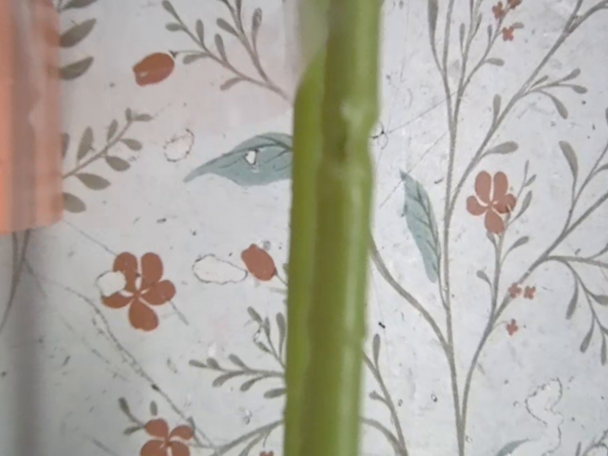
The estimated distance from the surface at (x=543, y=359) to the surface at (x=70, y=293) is 4.9in.
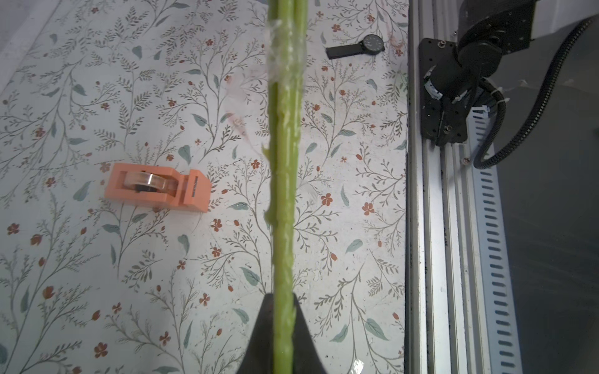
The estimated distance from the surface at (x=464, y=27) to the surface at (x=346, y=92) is 6.4in.
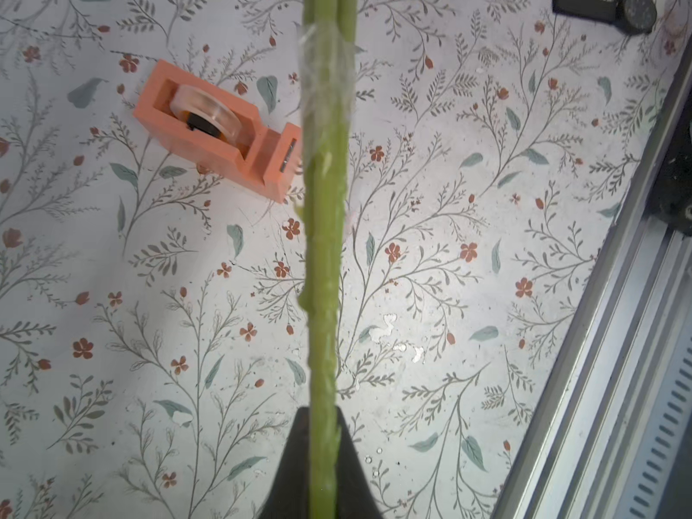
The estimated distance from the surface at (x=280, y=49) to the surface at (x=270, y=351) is 10.1in.
